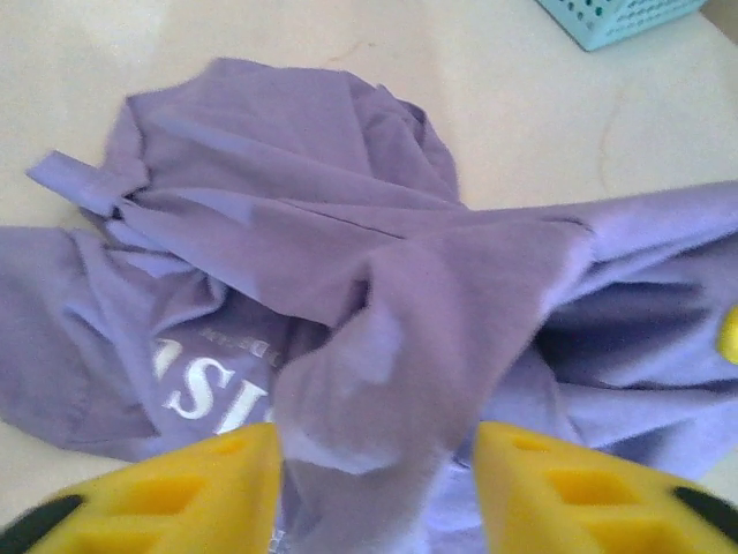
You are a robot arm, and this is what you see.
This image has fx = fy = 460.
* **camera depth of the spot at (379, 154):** 34.1 cm
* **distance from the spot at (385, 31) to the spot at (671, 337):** 41.0 cm
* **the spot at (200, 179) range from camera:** 29.6 cm
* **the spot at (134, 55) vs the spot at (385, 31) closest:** the spot at (134, 55)
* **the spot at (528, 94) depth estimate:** 43.0 cm
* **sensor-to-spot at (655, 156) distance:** 42.4 cm
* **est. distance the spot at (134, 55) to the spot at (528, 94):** 35.1 cm
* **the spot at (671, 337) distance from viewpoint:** 11.3 cm
